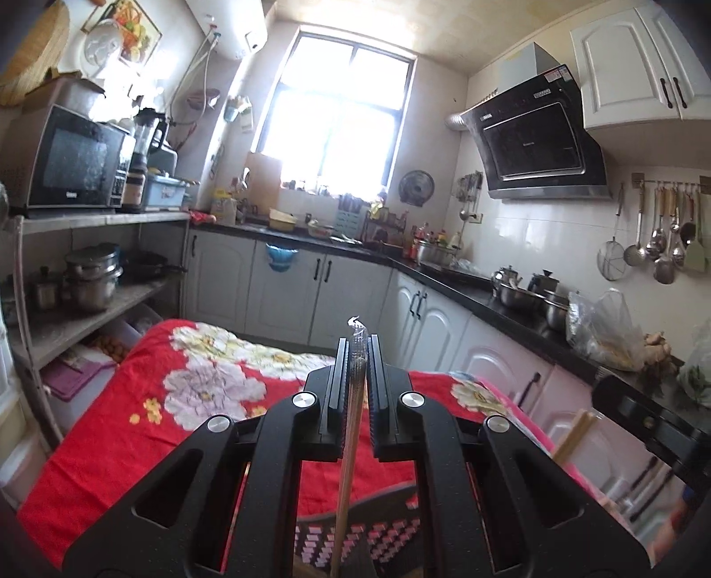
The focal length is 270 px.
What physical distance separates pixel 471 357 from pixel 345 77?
94.85 inches

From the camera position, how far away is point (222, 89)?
1.405 m

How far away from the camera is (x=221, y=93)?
1.412 metres

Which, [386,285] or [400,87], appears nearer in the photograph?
[386,285]

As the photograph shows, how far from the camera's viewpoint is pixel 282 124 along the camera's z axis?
192.7cm

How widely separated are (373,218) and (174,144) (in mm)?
1569

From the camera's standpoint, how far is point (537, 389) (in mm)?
525

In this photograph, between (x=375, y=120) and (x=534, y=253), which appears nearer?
(x=534, y=253)

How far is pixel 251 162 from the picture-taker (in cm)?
185.7

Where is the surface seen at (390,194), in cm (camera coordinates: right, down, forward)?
(28.8, -71.7, 210.6)

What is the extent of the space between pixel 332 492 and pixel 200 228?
1.539 m

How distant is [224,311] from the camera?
153.5cm

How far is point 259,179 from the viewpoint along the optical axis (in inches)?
74.57

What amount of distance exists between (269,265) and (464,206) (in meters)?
1.489

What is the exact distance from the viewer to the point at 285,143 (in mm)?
1965

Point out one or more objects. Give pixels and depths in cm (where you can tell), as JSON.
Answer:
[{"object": "red floral cloth", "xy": [209, 383], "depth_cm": 37.5}, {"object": "clear plastic sleeve", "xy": [351, 427]}, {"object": "black counter", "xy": [497, 312], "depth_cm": 71.6}, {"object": "dark slotted utensil basket", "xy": [356, 538]}]

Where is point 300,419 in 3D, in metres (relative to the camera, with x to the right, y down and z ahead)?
(-0.015, 0.038, 0.070)

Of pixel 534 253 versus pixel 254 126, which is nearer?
pixel 534 253
